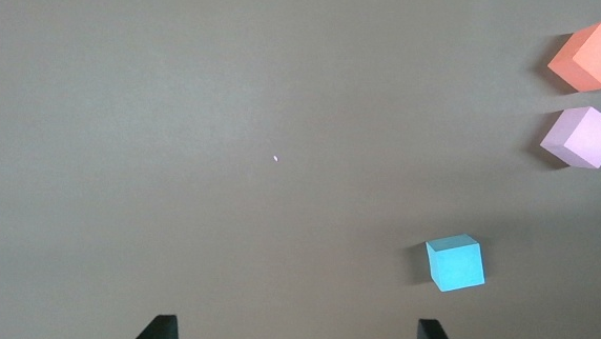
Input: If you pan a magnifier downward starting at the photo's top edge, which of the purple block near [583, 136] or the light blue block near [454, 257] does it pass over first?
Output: the purple block
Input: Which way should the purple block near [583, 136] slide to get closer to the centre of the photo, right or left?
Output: left
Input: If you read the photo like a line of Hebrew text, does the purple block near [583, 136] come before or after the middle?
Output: before
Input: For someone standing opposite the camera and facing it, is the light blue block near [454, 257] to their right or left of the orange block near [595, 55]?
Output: right
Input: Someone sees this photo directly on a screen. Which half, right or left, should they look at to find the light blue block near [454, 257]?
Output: right
